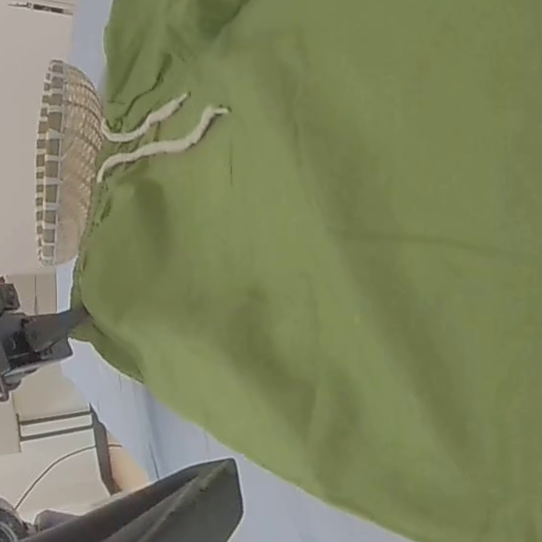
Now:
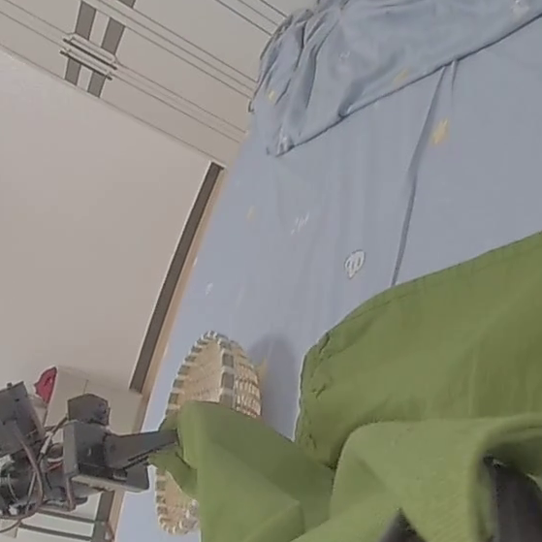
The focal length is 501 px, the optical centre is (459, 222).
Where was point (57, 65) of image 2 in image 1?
out of view
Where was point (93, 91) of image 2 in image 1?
out of view
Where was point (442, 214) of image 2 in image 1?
out of view
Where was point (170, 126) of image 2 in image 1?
out of view
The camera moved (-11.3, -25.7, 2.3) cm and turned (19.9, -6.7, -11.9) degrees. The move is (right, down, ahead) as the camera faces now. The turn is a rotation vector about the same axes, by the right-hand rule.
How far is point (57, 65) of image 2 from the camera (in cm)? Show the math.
In image 1: out of view, so can't triangulate
Estimated depth ≈ 179.5 cm
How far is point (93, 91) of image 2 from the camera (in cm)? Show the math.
In image 1: out of view, so can't triangulate
Estimated depth ≈ 194.6 cm
